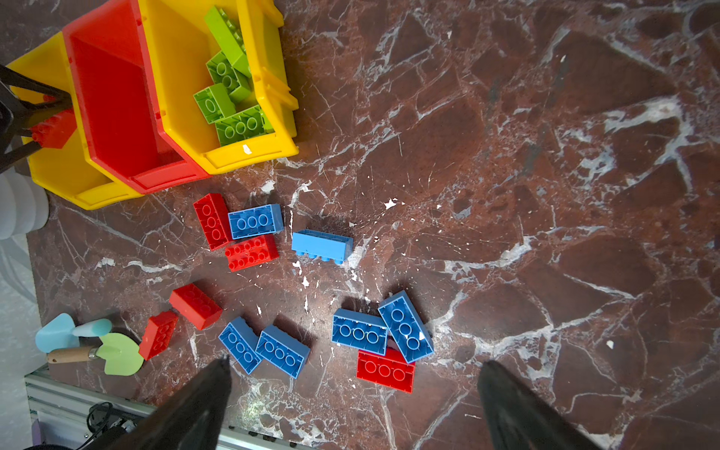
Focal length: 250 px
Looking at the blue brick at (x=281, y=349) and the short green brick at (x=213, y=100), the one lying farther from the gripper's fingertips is the short green brick.
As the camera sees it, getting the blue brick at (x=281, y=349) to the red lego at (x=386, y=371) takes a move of 13 centimeters right, 1 centimeter down and 3 centimeters back.
